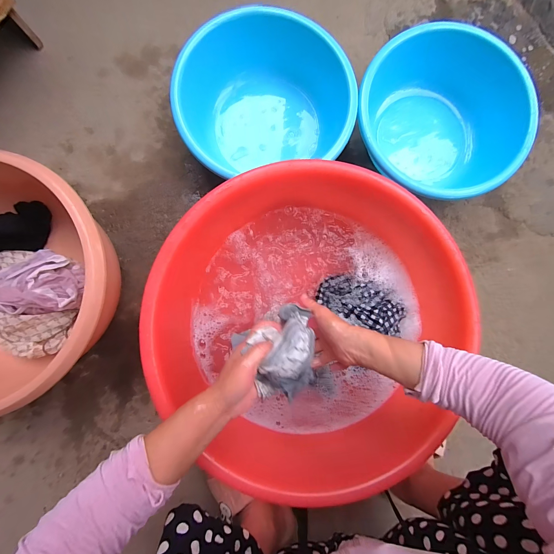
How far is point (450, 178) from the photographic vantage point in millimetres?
594

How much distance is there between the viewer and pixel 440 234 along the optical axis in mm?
434

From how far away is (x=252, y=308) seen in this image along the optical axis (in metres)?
0.516

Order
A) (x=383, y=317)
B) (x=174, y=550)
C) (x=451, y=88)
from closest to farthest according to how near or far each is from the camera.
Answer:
1. (x=174, y=550)
2. (x=383, y=317)
3. (x=451, y=88)

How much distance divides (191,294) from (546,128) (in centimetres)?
91.3

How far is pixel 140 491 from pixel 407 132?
0.796 meters

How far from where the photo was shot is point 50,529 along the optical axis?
0.247 meters

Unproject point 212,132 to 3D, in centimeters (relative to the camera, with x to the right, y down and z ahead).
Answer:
(-13.8, -30.8, 55.0)

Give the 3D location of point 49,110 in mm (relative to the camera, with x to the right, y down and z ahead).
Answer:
(-513, -376, 581)

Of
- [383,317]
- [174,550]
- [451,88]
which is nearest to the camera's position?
[174,550]

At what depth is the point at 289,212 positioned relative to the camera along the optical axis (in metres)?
0.524

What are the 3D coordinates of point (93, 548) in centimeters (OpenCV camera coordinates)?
(-17.3, 25.6, 24.3)

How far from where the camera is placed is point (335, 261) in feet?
1.733

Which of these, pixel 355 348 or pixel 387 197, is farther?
pixel 387 197

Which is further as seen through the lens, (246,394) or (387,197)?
(387,197)

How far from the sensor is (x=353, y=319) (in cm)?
52.2

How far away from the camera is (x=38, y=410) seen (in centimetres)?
56.3

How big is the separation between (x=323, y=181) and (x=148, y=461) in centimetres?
46.4

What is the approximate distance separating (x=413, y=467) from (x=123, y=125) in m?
0.869

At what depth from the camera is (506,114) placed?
0.521 meters

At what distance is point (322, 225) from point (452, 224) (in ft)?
1.072

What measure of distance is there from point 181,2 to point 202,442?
898 mm

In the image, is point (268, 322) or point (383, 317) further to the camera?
point (383, 317)
